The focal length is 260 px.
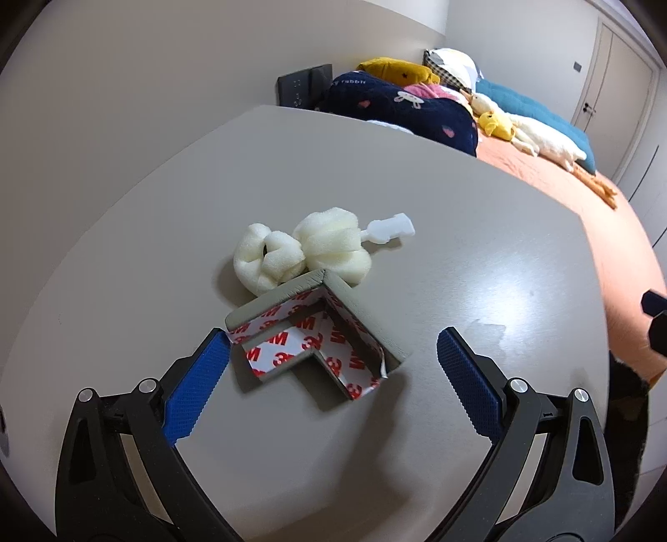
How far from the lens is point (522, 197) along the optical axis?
22.0 cm

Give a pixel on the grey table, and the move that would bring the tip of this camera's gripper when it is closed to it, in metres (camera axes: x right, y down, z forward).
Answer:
[417,187], offset (0.072, -0.103, 0.080)

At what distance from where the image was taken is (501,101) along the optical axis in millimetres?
1122

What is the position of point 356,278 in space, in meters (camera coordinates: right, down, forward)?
(0.012, 0.007, 0.146)

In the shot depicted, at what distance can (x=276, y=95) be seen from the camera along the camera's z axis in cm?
35.5

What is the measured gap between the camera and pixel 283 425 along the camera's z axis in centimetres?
10.2

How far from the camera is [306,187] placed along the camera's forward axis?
205mm

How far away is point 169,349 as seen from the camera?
4.72 inches

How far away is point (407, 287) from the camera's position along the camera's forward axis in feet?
0.49

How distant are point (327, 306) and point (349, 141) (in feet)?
0.68

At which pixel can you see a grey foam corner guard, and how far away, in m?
(291,294), 0.107 m

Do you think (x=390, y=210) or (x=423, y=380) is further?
(x=390, y=210)

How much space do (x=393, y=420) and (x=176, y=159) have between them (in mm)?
325

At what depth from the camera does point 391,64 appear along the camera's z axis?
1.544 feet

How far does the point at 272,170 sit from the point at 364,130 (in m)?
0.13

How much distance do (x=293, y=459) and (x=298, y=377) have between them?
0.04m

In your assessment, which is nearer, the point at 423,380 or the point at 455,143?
the point at 423,380

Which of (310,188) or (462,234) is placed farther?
(310,188)

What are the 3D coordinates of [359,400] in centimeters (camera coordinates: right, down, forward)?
(1.2, 6.5, 11.2)
